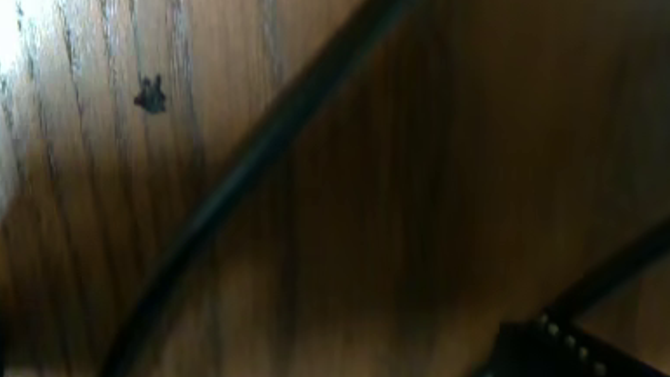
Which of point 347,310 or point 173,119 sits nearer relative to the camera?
point 173,119

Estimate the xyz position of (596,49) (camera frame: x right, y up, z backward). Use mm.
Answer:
(40, 22, -94)

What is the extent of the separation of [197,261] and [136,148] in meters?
0.022

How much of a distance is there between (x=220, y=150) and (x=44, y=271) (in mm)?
36

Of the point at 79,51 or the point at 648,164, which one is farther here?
the point at 648,164

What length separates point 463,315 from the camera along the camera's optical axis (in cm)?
11.2

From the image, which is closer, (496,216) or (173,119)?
(173,119)

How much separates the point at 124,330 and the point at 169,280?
1.3 cm

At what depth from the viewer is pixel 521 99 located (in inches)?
3.71

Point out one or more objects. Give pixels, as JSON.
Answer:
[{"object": "black strand", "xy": [301, 94]}]

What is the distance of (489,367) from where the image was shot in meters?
0.119

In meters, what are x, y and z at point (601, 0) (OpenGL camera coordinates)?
(0.040, 0.029, -0.090)

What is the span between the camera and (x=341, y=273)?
101mm

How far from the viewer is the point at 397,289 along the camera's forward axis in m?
0.106

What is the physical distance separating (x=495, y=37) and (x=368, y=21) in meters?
0.020

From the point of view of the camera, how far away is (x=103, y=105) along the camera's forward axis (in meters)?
0.079

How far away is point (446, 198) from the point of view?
99 millimetres

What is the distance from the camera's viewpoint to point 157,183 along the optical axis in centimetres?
8.6
